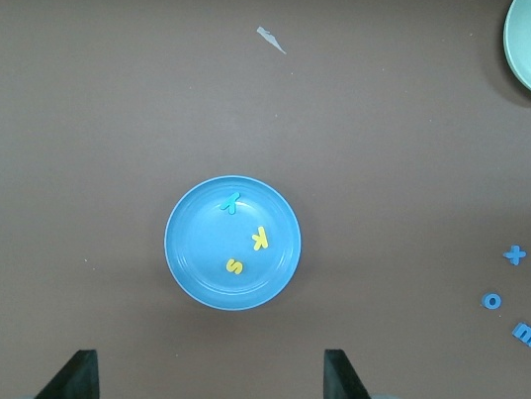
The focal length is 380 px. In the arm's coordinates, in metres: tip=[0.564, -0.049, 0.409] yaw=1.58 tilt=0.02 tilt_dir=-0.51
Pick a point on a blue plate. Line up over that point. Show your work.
Blue plate: pixel (231, 231)
Going straight down, the gripper lands at: (232, 226)
Offset right in the image ~ 0.000 m
Offset up in the image ~ -0.007 m
Image right, in the arm's axes = (cos(yaw), sin(yaw)) = (cos(1.58), sin(1.58)) = (-0.009, 1.000)
Image up, in the arm's axes = (-sin(yaw), cos(yaw)) = (-1.000, -0.009)
Move = offset right * image right + offset up * image up = 0.000 * (-0.009, 1.000) + (-0.007) * (-1.000, -0.009) = (0.007, 0.000) m
Goal = tip + move = (0.564, -0.049) + (0.007, 0.000) = (0.571, -0.049) m
Distance to move = sqrt(0.007**2 + 0.000**2) = 0.007 m
Already lined up (within 0.02 m)? 0.007 < 0.02, so yes
